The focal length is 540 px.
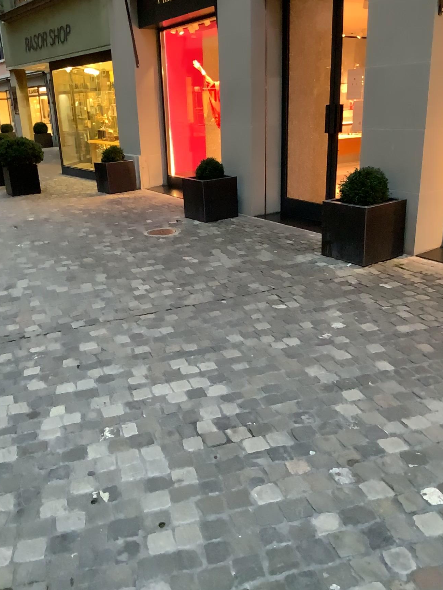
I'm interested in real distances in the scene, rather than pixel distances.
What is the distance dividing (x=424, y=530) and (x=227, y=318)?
80.0 inches

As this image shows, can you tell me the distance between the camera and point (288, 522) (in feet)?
5.97

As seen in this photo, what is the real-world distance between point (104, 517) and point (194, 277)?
2.77 m

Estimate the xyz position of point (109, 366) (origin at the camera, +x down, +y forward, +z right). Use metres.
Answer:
(0.39, 2.98, -0.61)

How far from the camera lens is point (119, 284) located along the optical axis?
14.3 feet

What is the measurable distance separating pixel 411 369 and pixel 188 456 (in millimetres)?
1287

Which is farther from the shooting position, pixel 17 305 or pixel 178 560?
pixel 17 305

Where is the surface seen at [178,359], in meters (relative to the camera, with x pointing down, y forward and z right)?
(0.36, 3.04, -0.24)

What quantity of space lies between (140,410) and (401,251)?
3.18 meters

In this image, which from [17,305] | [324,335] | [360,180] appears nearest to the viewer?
[324,335]

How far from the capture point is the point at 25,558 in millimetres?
1725

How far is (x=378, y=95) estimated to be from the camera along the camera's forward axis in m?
4.73

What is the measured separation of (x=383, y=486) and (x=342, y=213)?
3092 millimetres

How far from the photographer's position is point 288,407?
8.23ft

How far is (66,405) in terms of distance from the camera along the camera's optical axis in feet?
8.53

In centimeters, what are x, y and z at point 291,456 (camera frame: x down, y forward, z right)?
(63, 216, 27)

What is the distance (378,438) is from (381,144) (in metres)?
3.31

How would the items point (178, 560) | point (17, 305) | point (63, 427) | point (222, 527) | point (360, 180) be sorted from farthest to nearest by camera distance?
point (360, 180), point (17, 305), point (63, 427), point (222, 527), point (178, 560)

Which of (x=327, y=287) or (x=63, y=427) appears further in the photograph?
(x=327, y=287)

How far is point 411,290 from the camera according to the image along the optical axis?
3.95 m

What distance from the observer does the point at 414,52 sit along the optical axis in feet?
14.3

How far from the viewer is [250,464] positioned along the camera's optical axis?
6.96 ft

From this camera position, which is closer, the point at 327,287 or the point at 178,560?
the point at 178,560
